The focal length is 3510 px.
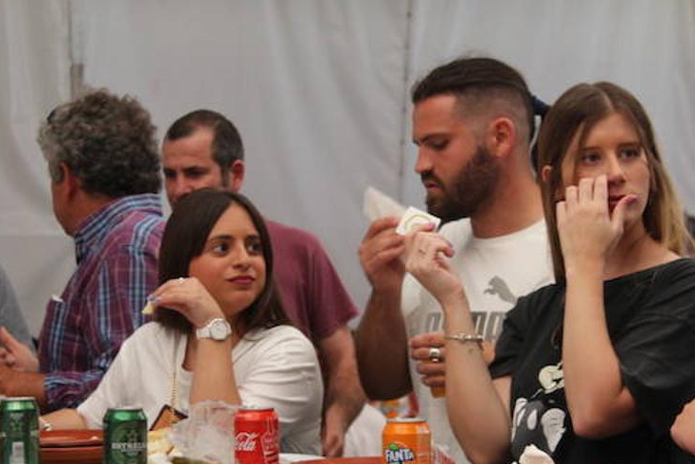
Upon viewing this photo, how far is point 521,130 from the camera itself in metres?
8.16

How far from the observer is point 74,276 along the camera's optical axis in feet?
29.2

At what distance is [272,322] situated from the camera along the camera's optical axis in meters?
7.84

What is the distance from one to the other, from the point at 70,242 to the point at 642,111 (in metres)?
5.97

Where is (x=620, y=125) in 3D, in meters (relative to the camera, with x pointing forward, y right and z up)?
(6.48, 0.50, 0.20)

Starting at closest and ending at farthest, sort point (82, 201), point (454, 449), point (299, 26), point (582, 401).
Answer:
point (582, 401) → point (454, 449) → point (82, 201) → point (299, 26)

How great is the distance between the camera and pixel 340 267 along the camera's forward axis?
43.7ft

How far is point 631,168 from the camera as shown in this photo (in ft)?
21.1

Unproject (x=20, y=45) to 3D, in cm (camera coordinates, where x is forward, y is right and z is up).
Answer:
(1220, -114, 65)

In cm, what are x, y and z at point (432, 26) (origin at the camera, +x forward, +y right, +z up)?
(1358, 33, 80)

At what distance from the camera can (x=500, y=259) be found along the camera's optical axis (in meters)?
7.83

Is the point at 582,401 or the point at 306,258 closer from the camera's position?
the point at 582,401

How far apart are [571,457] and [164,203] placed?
725 cm

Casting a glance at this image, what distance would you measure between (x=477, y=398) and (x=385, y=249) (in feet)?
5.13

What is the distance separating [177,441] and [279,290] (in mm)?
2043

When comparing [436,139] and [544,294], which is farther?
[436,139]

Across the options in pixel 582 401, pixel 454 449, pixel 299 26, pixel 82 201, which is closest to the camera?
pixel 582 401

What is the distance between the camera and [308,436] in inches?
309

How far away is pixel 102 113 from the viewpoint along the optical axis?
927 cm

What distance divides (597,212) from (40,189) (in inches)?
253

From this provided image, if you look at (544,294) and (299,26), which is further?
(299,26)

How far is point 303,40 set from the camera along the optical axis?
43.3 ft

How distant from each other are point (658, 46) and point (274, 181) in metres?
2.06
